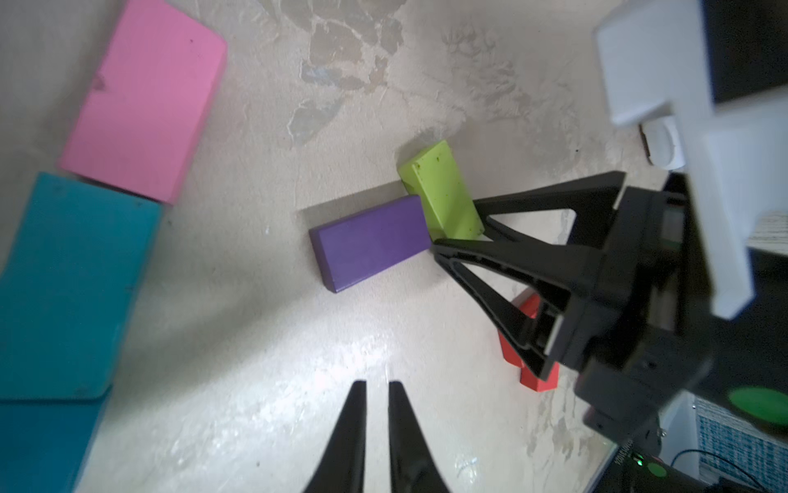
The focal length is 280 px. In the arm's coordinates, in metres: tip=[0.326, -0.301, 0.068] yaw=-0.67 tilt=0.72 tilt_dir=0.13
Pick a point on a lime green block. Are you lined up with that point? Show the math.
Lime green block: at (431, 177)
Going straight down, the gripper lands at: (332, 351)
Gap right in the image ≈ 0.051 m
Gap up in the image ≈ 0.084 m
Image right, in the arm's axes = (cos(yaw), sin(yaw)) = (cos(-0.67), sin(-0.67)) = (0.784, -0.621)
Image up, in the arm's axes = (-sin(yaw), cos(yaw)) = (0.621, 0.784)
Move = gap right * image right + gap up * image up = 0.051 * (0.784, -0.621) + 0.084 * (0.621, 0.784) = (0.092, 0.034) m
Target = tip + move = (0.326, -0.301) + (0.092, 0.034) = (0.418, -0.267) m
Distance to move = sqrt(0.092^2 + 0.034^2) = 0.098 m
Lined up (within 0.02 m)? 0.098 >= 0.02, so no
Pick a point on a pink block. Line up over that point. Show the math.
Pink block: at (138, 129)
Going straight down, the gripper lands at: (332, 351)
Gap right in the image ≈ -0.072 m
Gap up in the image ≈ 0.083 m
Image right, in the arm's axes = (cos(yaw), sin(yaw)) = (cos(-0.67), sin(-0.67)) = (0.784, -0.621)
Image up, in the arm's axes = (-sin(yaw), cos(yaw)) = (0.621, 0.784)
Move = gap right * image right + gap up * image up = -0.072 * (0.784, -0.621) + 0.083 * (0.621, 0.784) = (-0.005, 0.110) m
Target = tip + move = (0.326, -0.301) + (-0.005, 0.110) = (0.321, -0.191) m
Distance to move = sqrt((-0.005)^2 + 0.110^2) = 0.110 m
Already lined up (within 0.02 m)? 0.110 >= 0.02, so no
